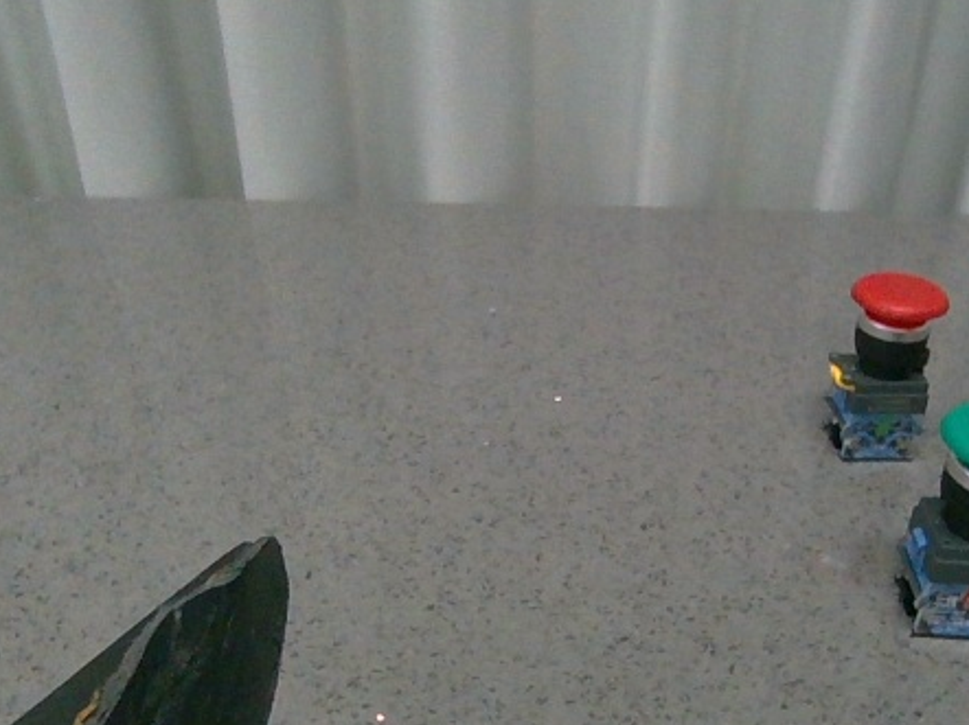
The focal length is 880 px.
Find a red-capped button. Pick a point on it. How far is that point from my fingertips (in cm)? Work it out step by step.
Where the fingertips would meet: at (628, 558), depth ≈ 10.2 cm
Red-capped button: at (899, 301), depth ≈ 35.2 cm
Forward = object depth − fingertip depth = 35.2 − 10.2 = 25.0 cm
Right of the fingertips ≈ 13.1 cm
Down from the fingertips ≈ -5.1 cm
Straight-line distance = √(forward² + right² + down²) = √(25.0² + 13.1² + (-5.1)²) = 28.7 cm
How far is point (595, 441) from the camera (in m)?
0.394
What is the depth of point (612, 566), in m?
0.322
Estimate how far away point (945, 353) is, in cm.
47.4
